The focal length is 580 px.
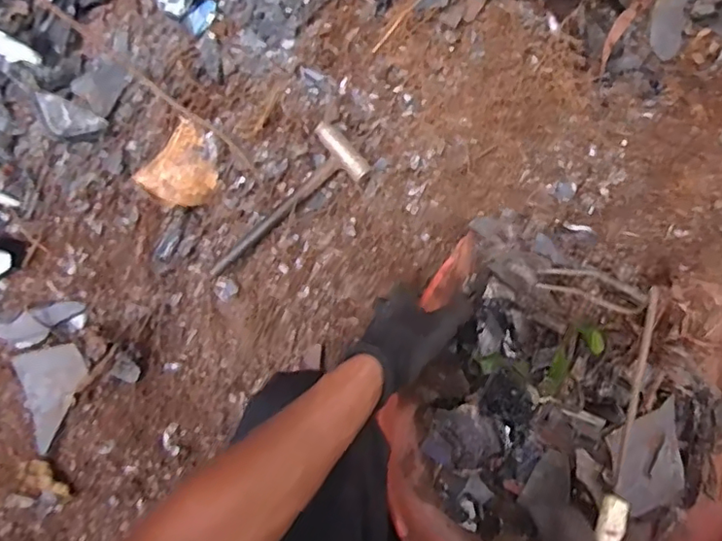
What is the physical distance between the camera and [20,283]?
30.75 inches

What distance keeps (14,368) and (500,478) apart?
0.60 meters

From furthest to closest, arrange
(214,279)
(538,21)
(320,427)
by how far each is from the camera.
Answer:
(214,279)
(538,21)
(320,427)

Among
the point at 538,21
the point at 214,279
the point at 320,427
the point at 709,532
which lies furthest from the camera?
the point at 214,279

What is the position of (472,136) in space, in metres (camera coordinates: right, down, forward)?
(0.136, -0.161, 0.682)

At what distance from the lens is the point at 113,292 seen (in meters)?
0.80

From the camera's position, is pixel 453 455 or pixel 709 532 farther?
pixel 453 455

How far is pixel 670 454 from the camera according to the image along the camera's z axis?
1.874ft

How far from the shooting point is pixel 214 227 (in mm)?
770

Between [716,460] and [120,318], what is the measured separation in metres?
0.72

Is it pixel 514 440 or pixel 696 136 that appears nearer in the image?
pixel 514 440

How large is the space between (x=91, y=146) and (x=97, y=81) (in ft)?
0.28

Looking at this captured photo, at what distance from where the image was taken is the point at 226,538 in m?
0.40

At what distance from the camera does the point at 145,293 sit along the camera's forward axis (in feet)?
2.64

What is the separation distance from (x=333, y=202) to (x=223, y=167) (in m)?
0.14

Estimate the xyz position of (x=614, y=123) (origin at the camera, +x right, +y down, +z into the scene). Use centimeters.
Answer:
(32.7, -18.9, 70.7)

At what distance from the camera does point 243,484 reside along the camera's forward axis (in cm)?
41.6

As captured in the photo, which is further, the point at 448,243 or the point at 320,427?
the point at 448,243

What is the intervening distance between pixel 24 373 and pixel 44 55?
1.312 ft

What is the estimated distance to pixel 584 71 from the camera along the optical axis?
70.1cm

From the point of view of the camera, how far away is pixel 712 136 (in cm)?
69.0

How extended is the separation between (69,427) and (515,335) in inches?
21.57

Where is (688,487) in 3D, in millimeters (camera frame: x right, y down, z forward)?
(341, 225, 577)
